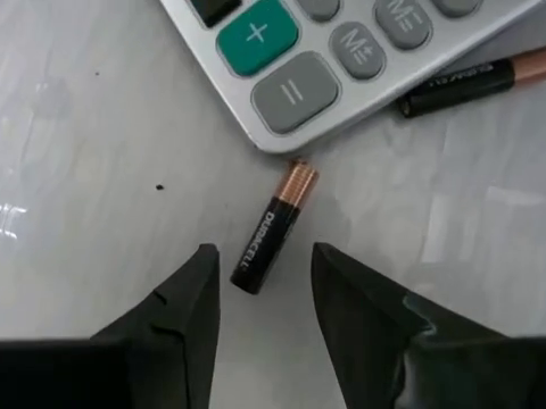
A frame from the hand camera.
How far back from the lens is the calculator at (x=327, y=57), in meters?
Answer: 0.108 m
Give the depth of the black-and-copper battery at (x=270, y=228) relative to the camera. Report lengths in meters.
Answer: 0.114 m
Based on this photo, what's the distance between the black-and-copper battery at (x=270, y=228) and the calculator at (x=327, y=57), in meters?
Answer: 0.054 m
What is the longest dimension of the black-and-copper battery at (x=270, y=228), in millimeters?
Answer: 44 mm
